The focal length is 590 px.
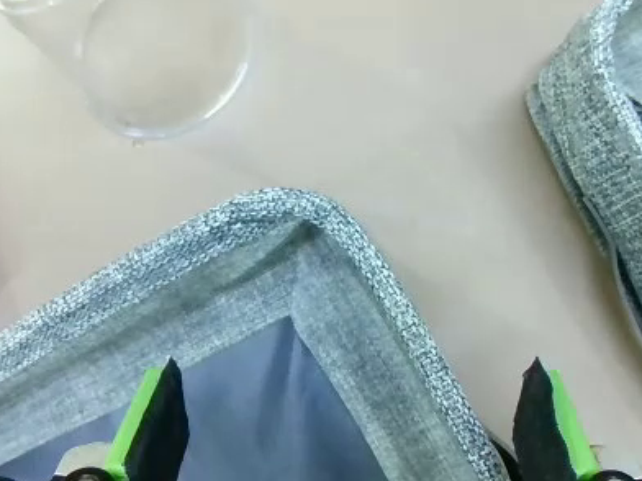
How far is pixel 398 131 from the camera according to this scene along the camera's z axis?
258mm

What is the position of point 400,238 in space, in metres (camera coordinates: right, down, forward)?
(0.034, -0.001, 0.250)

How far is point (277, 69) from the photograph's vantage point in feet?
0.873

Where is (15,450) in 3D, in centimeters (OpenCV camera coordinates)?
(-13.9, 9.6, 23.5)

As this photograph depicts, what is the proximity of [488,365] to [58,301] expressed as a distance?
0.171 meters

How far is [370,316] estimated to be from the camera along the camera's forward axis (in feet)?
0.743

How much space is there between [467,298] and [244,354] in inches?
3.76

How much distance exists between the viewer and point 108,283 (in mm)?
189

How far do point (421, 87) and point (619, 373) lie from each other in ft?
0.514

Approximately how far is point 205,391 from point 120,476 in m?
0.140

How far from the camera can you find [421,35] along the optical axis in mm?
266

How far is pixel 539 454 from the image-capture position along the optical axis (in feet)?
0.391

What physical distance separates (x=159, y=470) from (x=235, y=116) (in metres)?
0.179

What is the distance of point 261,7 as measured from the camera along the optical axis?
272 mm

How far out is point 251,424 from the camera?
9.27 inches

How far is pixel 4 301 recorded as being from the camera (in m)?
0.252

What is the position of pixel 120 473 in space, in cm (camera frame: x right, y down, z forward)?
(-3.7, 4.4, 10.1)

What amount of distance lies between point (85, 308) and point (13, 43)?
0.173 metres
